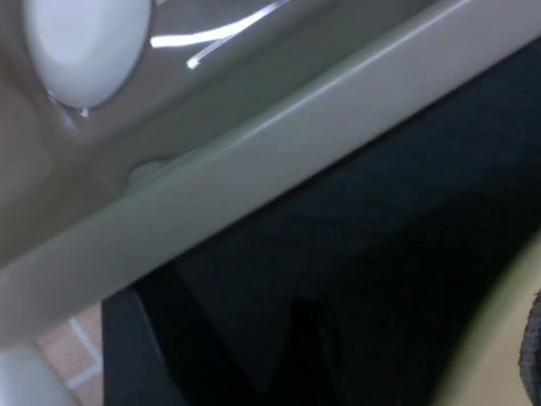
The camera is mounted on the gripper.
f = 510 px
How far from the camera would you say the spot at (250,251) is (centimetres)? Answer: 19.1 cm
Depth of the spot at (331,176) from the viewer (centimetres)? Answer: 18.9 cm
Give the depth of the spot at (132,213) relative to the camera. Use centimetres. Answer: 8.7 cm
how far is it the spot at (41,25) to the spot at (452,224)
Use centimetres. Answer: 16.4 cm
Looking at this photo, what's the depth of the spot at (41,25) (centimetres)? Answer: 17.3 cm
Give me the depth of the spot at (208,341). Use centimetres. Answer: 18.6 cm
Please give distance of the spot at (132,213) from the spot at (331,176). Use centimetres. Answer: 11.3 cm
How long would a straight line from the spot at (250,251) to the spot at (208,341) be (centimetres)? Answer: 3.7 cm
